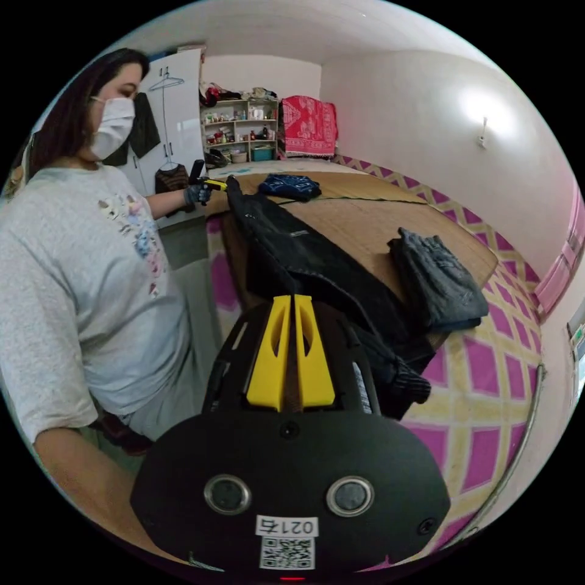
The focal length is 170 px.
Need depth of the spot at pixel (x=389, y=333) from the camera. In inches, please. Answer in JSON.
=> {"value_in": 15.9}
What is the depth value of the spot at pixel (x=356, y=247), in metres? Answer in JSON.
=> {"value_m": 0.666}
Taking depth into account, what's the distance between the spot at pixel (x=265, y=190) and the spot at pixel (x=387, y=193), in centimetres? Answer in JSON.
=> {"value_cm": 120.8}
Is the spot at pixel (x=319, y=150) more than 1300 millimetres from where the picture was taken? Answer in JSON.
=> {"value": true}
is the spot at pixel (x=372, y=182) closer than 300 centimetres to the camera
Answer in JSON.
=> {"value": true}
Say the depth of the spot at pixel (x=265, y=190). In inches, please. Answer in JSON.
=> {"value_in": 38.7}
